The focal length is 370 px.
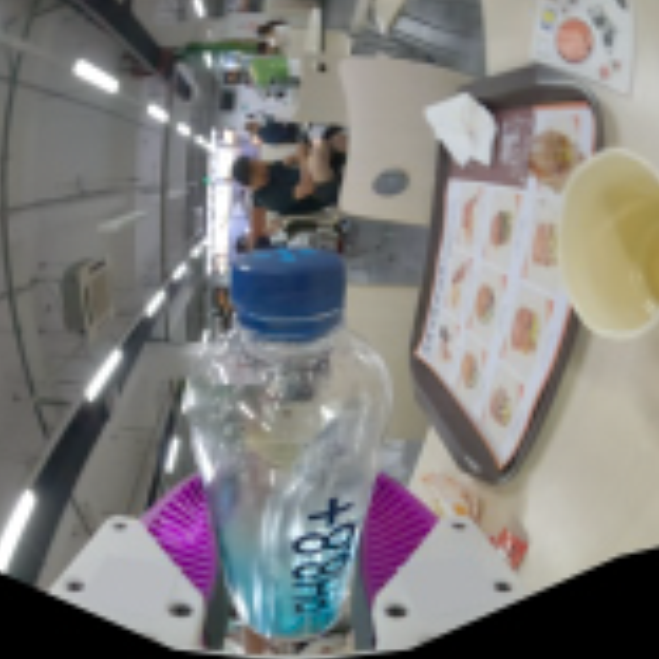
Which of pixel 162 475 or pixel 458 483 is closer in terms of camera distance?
pixel 458 483

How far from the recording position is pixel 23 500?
1.97m

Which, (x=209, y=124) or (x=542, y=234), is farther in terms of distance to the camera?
(x=209, y=124)

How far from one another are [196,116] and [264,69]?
18.919 ft

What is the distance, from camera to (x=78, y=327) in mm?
3516

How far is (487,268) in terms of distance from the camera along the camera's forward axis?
38.4cm

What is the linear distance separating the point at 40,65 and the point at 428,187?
4.42 meters

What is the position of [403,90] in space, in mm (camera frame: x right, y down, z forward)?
(146, -432, 561)

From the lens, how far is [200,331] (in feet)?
25.77

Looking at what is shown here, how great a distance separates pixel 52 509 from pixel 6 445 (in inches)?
31.97

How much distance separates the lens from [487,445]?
0.38 m

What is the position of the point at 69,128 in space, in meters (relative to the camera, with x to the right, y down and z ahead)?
(-3.184, -2.553, 3.224)

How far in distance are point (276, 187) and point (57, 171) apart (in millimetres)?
3121

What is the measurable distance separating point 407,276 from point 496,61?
2.29 meters

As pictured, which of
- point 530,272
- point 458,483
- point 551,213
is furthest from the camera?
point 458,483

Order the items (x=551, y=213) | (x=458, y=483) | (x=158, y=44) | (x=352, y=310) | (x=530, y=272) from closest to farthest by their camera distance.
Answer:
(x=551, y=213)
(x=530, y=272)
(x=458, y=483)
(x=352, y=310)
(x=158, y=44)

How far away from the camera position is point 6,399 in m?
2.55

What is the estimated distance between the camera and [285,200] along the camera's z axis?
96.43 inches

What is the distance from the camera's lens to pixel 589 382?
243 mm

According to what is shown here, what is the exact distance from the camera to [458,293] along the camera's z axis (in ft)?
1.48

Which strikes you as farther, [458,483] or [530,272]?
[458,483]

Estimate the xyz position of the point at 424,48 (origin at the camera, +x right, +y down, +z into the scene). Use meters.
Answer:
(0.730, -1.962, 1.958)

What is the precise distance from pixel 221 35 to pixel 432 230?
6.93 m
